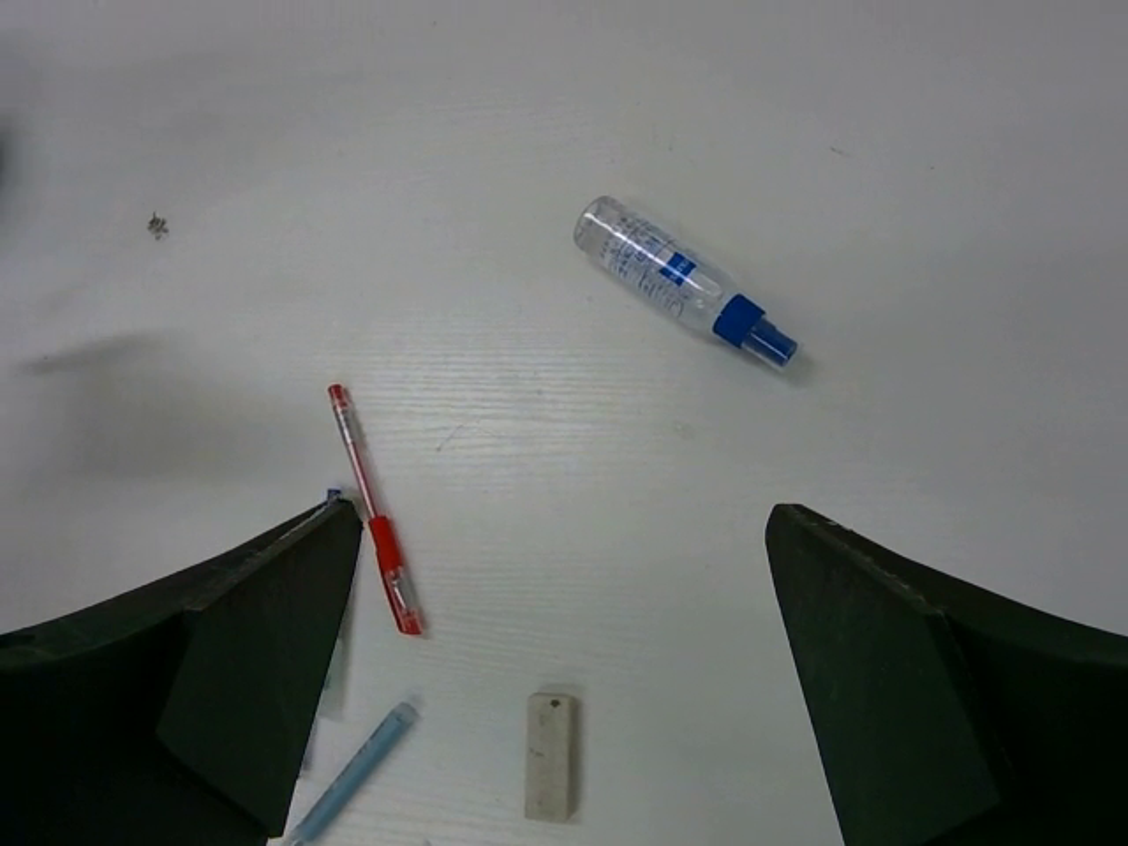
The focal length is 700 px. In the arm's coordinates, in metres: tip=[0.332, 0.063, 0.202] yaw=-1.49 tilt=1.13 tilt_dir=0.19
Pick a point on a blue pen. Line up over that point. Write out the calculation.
Blue pen: pixel (390, 732)
Where the gripper would land: (658, 568)
Error right in the picture ≈ -0.135 m
Error up in the picture ≈ -0.078 m
Picture right, in the arm's axes = (cos(yaw), sin(yaw)) = (cos(-1.49), sin(-1.49)) = (0.081, -0.997)
Picture up, in the arm's axes = (-sin(yaw), cos(yaw)) = (0.997, 0.081)
Move = error right × picture right + error up × picture up = -0.135 × (0.081, -0.997) + (-0.078) × (0.997, 0.081) = (-0.089, 0.128) m
Goal = tip + move = (0.332, 0.063) + (-0.089, 0.128) = (0.243, 0.191) m
Length of the move = √((-0.089)² + 0.128²) = 0.156 m
Already lined up (within 0.02 m)? 0.156 ≥ 0.02, so no
